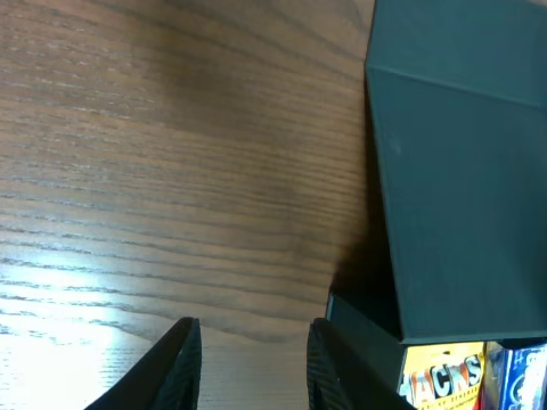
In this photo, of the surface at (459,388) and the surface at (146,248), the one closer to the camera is the surface at (146,248).
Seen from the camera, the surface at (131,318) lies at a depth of 9 in.
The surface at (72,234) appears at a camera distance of 8 in.
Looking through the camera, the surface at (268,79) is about 9 in away.
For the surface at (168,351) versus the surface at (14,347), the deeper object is the surface at (14,347).
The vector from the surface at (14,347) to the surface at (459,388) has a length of 12 in.
